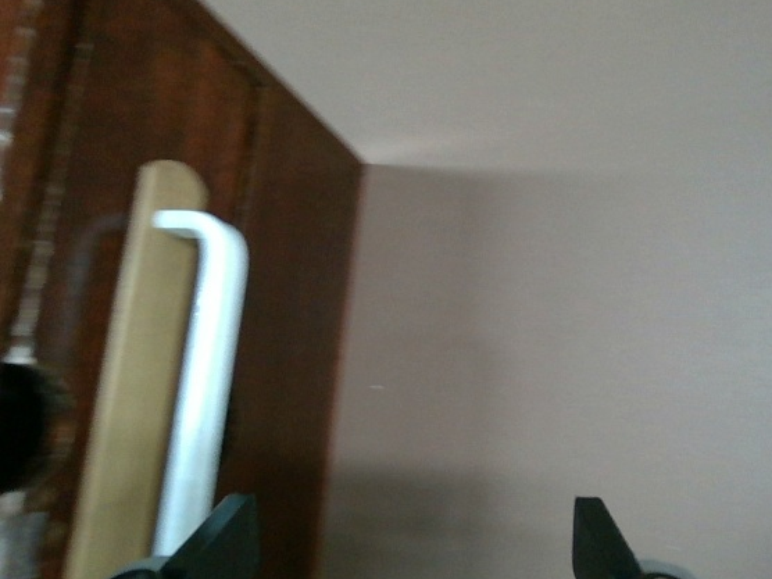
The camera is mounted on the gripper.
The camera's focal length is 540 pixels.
[request] Relative to where the hand is now, is the white handle at (211, 343) left or right?
[reply] Left
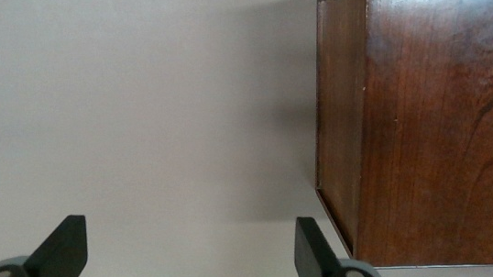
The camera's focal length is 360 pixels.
[request] Relative to where the hand is now, is the block at (410, 148) left or right?
[reply] Right
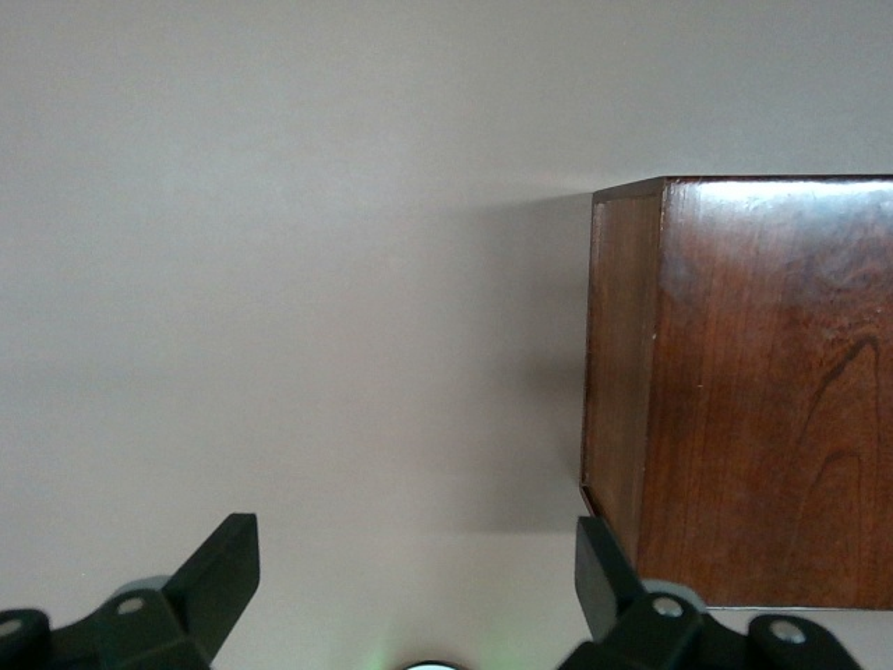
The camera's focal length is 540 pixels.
[request] Relative to where the hand is now, is the block at (740, 418) left or right?
[reply] Right
